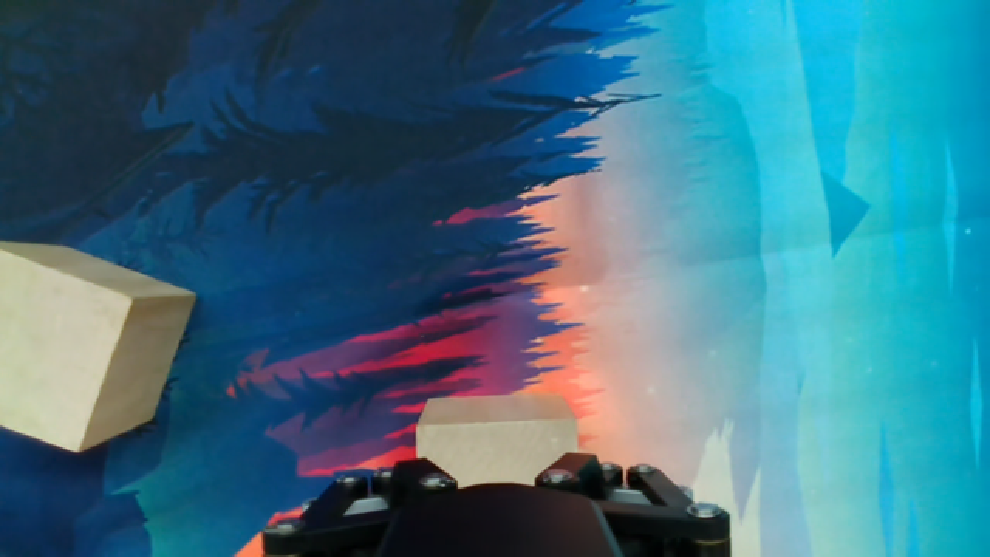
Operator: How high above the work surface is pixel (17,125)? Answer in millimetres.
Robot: 0 millimetres
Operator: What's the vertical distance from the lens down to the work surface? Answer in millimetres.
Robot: 312 millimetres
